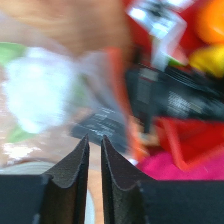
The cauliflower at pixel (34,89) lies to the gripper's left.
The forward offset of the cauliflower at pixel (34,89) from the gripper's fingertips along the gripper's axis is fifteen centimetres.
